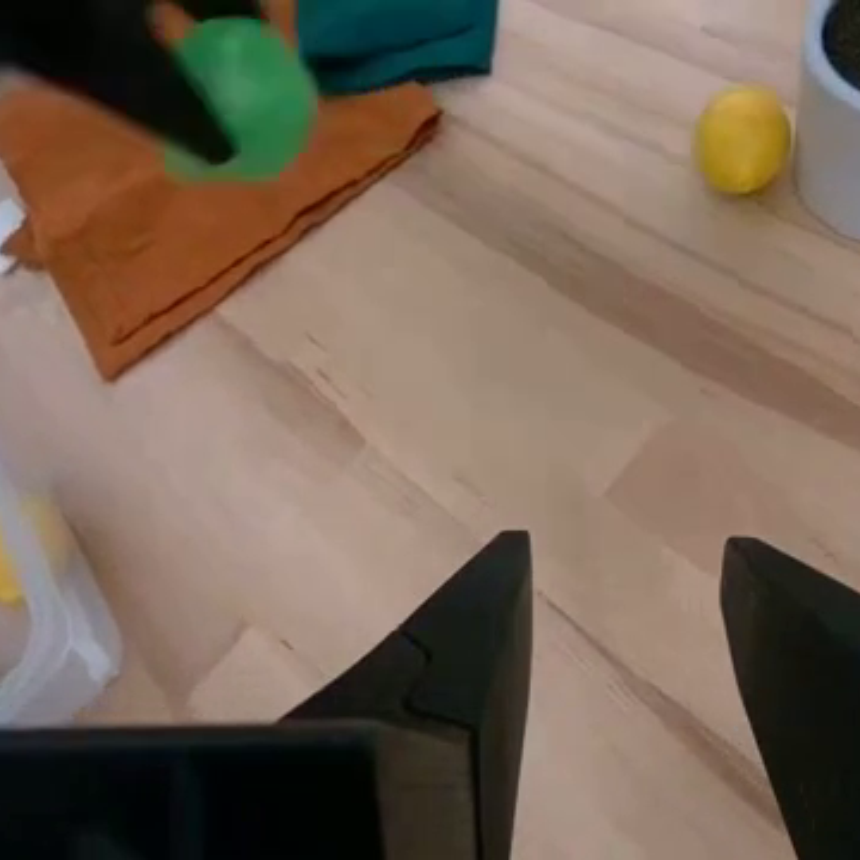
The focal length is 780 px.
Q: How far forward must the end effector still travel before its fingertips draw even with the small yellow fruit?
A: Approx. 10.3 inches.
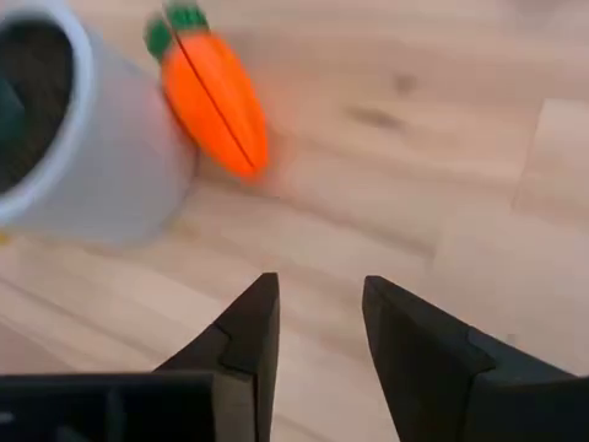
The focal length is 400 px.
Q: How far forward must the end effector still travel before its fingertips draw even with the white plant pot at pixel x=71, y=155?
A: Approx. 1.7 inches.
